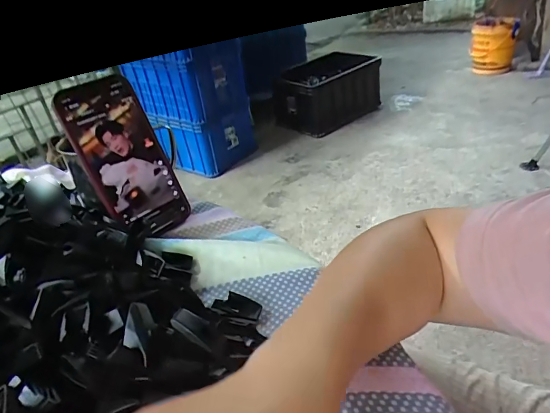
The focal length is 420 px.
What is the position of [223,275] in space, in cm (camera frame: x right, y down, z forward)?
(-4.5, 6.0, 36.0)

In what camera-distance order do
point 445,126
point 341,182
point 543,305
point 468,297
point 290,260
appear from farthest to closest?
point 445,126 → point 341,182 → point 290,260 → point 468,297 → point 543,305

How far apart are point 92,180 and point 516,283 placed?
36.2 centimetres

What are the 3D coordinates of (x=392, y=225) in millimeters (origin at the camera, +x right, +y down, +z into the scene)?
(93, 15, 330)

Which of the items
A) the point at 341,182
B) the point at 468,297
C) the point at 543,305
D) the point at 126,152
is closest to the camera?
the point at 543,305

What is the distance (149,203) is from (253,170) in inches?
78.67

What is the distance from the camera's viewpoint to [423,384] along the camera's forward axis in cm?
25.5

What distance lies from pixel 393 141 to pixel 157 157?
90.73 inches

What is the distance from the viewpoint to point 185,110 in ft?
7.70

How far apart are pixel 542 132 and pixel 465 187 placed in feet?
3.09

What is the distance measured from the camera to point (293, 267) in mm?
359

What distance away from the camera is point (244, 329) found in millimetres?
297

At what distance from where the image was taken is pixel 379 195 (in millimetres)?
1983

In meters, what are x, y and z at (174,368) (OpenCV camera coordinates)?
(-0.062, 0.099, 0.255)

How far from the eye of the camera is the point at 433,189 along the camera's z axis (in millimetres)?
1884

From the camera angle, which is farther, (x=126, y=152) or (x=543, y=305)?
(x=126, y=152)

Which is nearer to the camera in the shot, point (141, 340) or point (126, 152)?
point (141, 340)

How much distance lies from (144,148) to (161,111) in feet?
7.50

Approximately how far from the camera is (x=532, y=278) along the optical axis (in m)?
0.25

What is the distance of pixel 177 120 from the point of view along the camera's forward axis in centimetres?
241.8

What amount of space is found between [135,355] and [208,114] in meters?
2.29

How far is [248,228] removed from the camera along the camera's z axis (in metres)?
0.42

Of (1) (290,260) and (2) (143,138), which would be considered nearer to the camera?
(1) (290,260)
